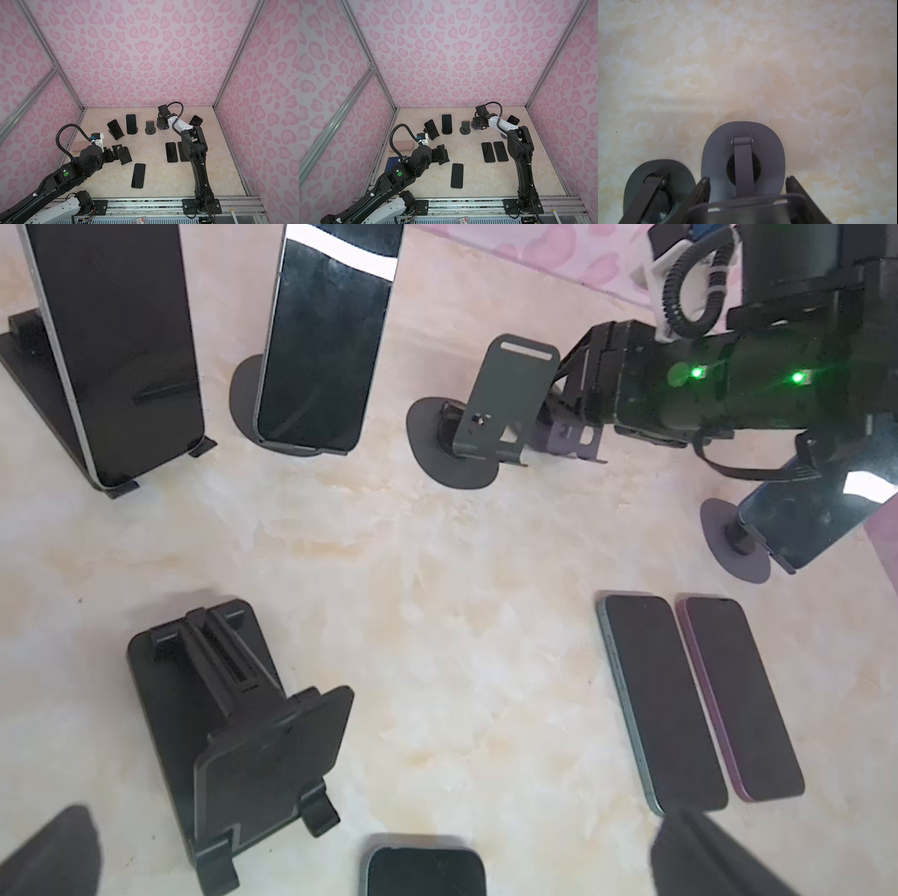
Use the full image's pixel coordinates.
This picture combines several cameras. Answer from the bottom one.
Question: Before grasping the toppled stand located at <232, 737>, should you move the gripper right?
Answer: No

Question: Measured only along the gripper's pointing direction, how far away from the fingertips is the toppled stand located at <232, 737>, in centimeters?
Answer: Roughly 9.8 centimeters

